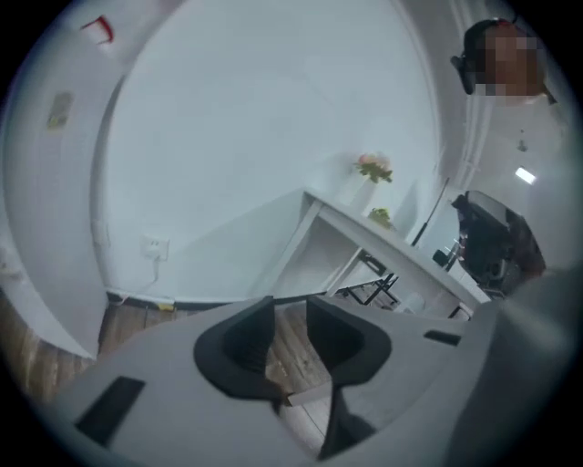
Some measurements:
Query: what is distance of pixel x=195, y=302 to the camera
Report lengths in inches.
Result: Maybe 20.9 in.
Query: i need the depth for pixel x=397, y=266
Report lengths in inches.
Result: I'd say 12.0 in.
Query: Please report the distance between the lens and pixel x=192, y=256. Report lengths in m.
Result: That's 0.437 m.
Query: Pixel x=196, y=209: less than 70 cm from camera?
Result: Yes
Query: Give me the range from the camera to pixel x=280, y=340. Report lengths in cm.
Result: Pixel x=280, y=340 sits about 69.1 cm away.
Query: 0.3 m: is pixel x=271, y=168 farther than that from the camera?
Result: Yes
